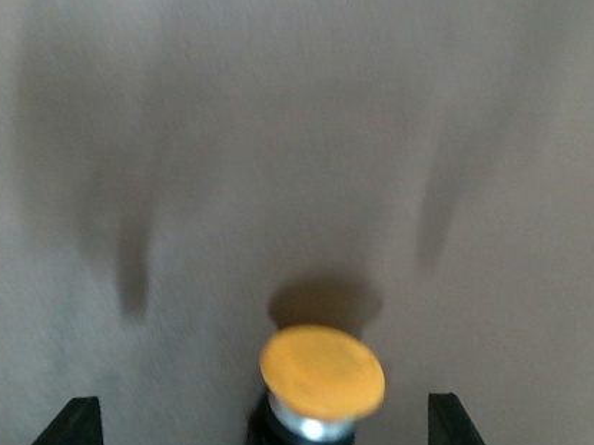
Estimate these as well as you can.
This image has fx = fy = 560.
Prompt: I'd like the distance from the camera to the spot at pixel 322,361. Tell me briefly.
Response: The estimated depth of the spot at pixel 322,361 from the camera is 6.7 inches.

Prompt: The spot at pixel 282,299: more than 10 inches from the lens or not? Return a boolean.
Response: false

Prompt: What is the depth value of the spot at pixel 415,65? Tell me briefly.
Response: The estimated depth of the spot at pixel 415,65 from the camera is 6.4 inches.

